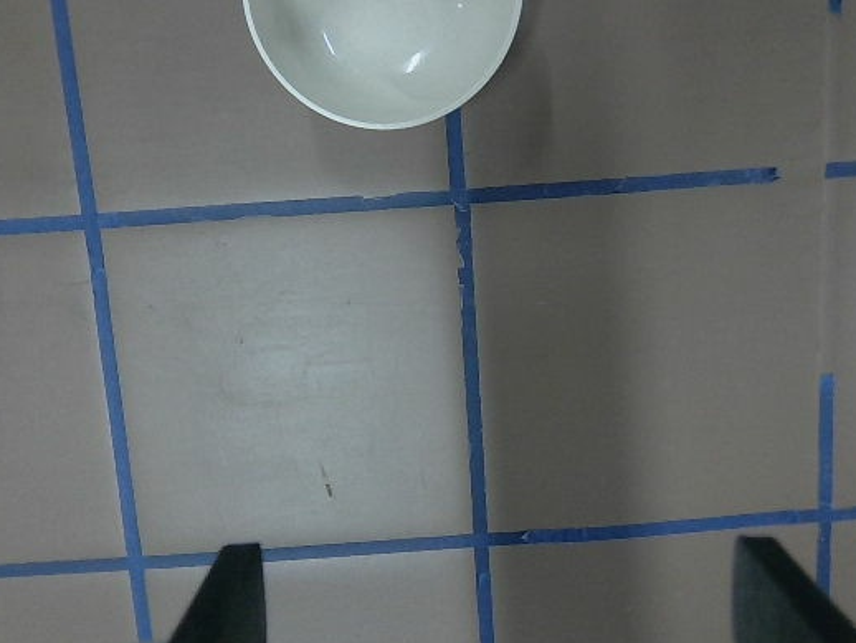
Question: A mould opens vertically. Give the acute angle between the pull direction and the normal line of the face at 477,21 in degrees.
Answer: ~58 degrees

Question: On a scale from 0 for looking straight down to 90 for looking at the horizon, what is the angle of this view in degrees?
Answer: ~12 degrees

